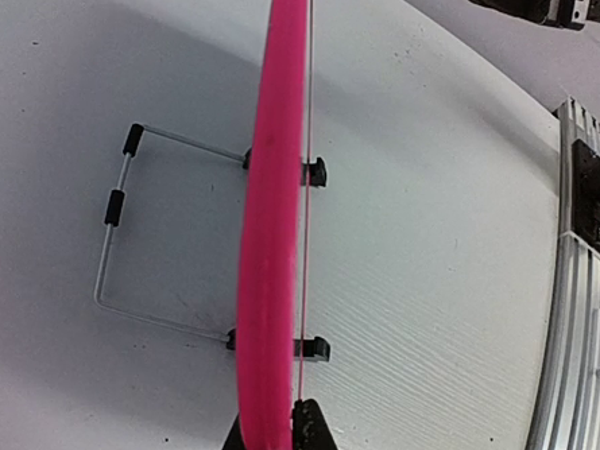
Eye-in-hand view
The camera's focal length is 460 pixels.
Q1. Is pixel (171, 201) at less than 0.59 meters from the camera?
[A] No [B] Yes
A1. [B]

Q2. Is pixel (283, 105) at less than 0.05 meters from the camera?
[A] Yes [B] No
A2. [B]

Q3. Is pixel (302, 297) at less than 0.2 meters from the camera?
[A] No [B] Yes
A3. [A]

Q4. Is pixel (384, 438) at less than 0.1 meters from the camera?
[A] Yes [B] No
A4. [B]

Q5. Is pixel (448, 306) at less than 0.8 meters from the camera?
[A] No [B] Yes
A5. [B]

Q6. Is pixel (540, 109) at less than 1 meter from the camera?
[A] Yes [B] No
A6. [A]

